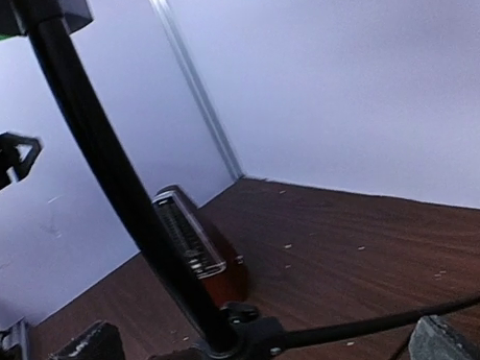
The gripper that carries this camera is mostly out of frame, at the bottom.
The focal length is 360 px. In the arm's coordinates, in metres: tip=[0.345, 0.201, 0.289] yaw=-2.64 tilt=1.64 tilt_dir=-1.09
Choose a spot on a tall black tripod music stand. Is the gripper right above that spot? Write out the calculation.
Tall black tripod music stand: pixel (239, 340)
Where the gripper would land: below the image
Offset right in the image ≈ -0.045 m
Offset up in the image ≈ 0.075 m
Image right, in the arm's axes = (cos(yaw), sin(yaw)) = (cos(-2.64), sin(-2.64)) = (-0.877, -0.481)
Image up, in the arm's axes = (-sin(yaw), cos(yaw)) = (0.481, -0.877)
Move = offset right * image right + offset up * image up = -0.045 * (-0.877, -0.481) + 0.075 * (0.481, -0.877) = (0.076, -0.044) m
Goal = tip + move = (0.345, 0.201) + (0.076, -0.044) = (0.421, 0.157) m
Length of the move = sqrt(0.076^2 + (-0.044)^2) = 0.088 m
Lined up (within 0.02 m)? 0.088 >= 0.02, so no
